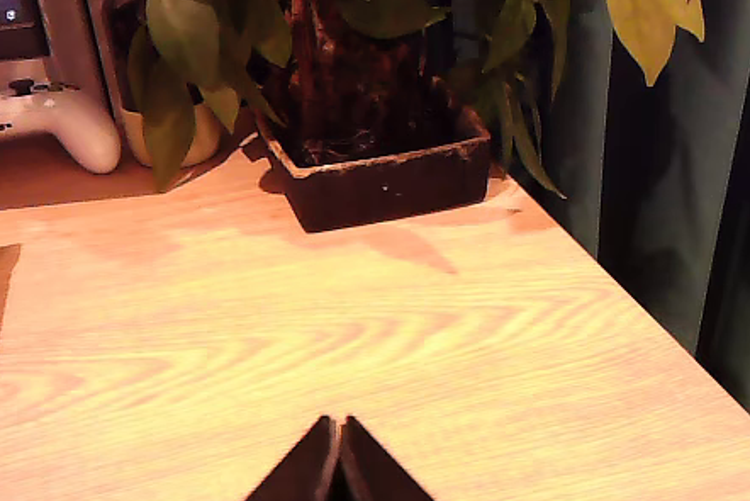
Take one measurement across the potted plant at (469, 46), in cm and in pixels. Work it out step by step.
True span ≈ 29.9 cm
Endpoints: (131, 46), (671, 46)
Span in pixels = 671 − 131 = 540 px
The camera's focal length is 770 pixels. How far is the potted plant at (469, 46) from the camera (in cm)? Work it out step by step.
Distance from the camera = focal length × true span / span in pixels = 770 × 29.9 / 540 = 42.6 cm
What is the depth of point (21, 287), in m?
0.428
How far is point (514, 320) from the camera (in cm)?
37.2
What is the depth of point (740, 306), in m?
0.694
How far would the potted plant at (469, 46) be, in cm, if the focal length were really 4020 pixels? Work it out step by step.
Distance from the camera = focal length × true span / span in pixels = 4020 × 29.9 / 540 = 222.6 cm
